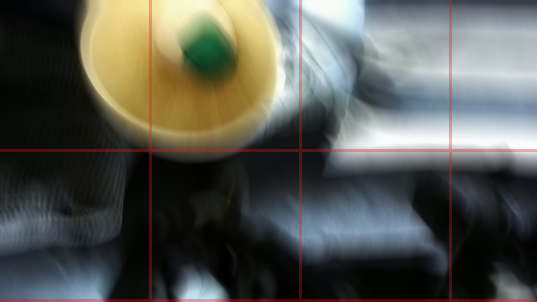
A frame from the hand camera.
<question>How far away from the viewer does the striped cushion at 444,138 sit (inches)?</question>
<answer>~20.6 inches</answer>
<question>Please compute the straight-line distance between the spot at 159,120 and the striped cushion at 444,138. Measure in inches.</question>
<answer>~19.9 inches</answer>
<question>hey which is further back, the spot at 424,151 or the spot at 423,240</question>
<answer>the spot at 423,240</answer>
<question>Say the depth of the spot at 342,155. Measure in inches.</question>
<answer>~23.0 inches</answer>
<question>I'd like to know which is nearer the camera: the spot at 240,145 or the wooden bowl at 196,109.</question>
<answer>the wooden bowl at 196,109</answer>
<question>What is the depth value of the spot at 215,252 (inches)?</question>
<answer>~4.5 inches</answer>
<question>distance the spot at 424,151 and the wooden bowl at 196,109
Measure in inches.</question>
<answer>~17.2 inches</answer>
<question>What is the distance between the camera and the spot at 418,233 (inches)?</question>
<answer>~25.8 inches</answer>
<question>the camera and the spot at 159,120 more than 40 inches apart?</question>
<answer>no</answer>
